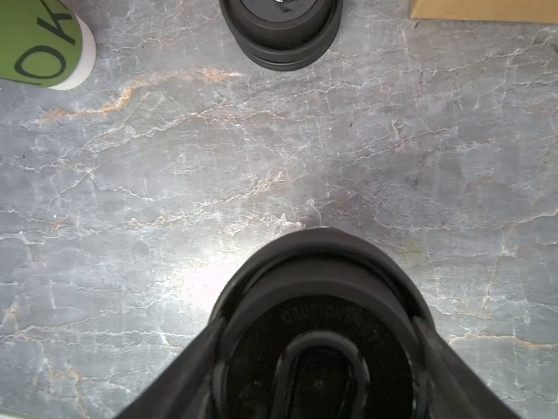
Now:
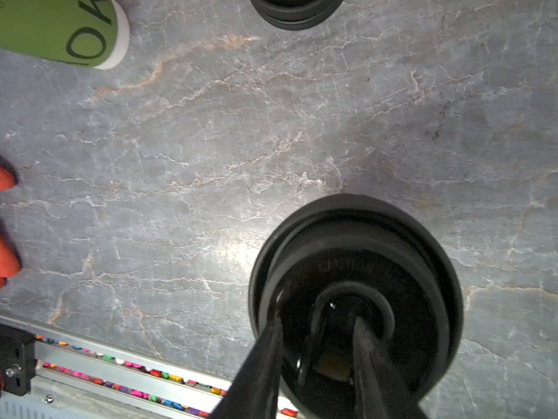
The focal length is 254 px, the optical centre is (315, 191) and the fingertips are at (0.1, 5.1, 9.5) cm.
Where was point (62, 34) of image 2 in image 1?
[13, 50]
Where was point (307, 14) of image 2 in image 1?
[292, 58]
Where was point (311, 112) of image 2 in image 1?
[292, 152]
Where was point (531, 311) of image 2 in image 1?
[506, 359]
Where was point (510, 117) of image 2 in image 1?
[482, 169]
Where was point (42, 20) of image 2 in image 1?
out of view
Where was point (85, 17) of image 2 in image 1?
[43, 35]
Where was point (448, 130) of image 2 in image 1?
[426, 178]
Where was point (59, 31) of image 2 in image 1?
[10, 47]
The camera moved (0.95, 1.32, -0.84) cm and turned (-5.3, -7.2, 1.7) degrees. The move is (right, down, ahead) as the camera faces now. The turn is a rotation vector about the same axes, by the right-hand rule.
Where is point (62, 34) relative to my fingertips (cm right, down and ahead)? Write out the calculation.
Same point in image 1: (13, 50)
Lens distortion: small, but non-square pixels can throw off triangulation
Depth ≈ 18.1 cm
Right of the camera ≈ -18.1 cm
Down from the camera ≈ -10.5 cm
From the fingertips = (right, down, depth) − fingertips = (-18.1, -10.5, 18.1) − (0.1, 5.1, 9.5) = (-18.2, -15.6, 8.6) cm
If I closed now, would that point be between the fingertips? no
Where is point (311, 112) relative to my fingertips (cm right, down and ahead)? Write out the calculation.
Same point in image 1: (292, 152)
Lens distortion: small, but non-square pixels can throw off triangulation
Depth ≈ 21.0 cm
Right of the camera ≈ -0.3 cm
Down from the camera ≈ -6.1 cm
From the fingertips = (right, down, depth) − fingertips = (-0.3, -6.1, 21.0) − (0.1, 5.1, 9.5) = (-0.4, -11.2, 11.5) cm
If I closed now, would that point be between the fingertips? no
